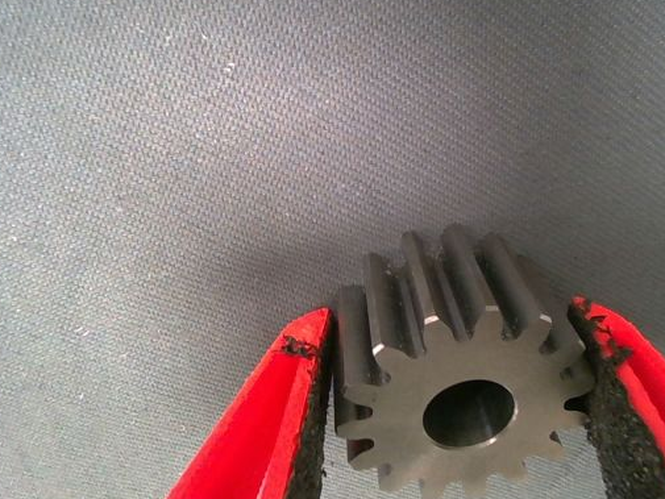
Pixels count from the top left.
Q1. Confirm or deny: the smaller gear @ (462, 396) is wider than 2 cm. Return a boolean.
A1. True

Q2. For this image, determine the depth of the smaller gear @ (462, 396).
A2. Around 3.5 in.

